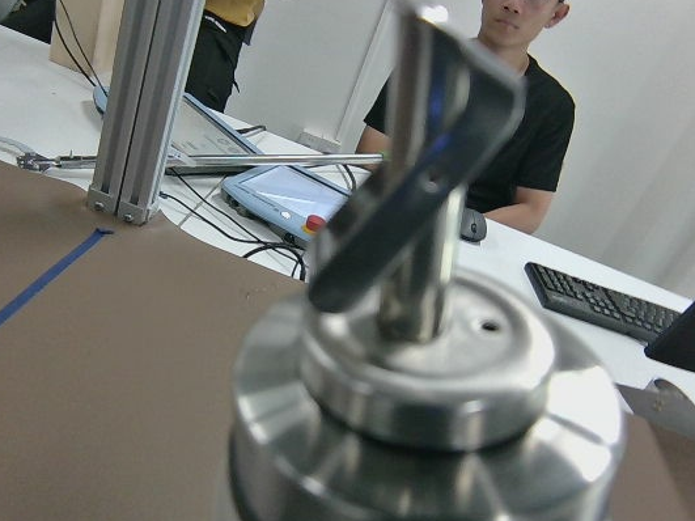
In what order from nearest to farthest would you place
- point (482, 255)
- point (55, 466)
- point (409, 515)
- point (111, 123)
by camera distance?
1. point (409, 515)
2. point (55, 466)
3. point (111, 123)
4. point (482, 255)

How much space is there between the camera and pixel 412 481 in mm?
122

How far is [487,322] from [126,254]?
0.499 metres

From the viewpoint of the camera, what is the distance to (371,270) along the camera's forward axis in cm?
13.5

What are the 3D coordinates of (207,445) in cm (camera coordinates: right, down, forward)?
(-10.0, 13.2, 43.2)

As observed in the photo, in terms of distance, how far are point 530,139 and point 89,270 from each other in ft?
3.786

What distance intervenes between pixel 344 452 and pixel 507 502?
1.30 inches

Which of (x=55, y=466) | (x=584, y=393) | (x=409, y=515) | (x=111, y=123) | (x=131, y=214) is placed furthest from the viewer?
(x=131, y=214)

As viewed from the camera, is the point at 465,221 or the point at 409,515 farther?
the point at 465,221

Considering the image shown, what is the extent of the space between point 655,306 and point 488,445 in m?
1.208

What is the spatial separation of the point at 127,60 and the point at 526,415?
1.694 ft

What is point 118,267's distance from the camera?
1.837 feet

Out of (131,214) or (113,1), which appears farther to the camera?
(113,1)

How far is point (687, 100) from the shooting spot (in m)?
2.276

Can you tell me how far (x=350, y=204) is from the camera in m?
0.137

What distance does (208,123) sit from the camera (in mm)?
1134

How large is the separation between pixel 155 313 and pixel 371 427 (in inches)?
17.14

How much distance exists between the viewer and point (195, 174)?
99.0 cm

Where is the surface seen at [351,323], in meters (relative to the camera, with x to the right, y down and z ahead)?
(0.001, 0.015, 0.145)

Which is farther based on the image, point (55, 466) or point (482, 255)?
point (482, 255)

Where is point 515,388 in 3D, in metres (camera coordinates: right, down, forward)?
(0.035, 0.027, 0.129)

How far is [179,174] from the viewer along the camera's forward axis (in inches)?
38.29

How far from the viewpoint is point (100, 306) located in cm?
50.8
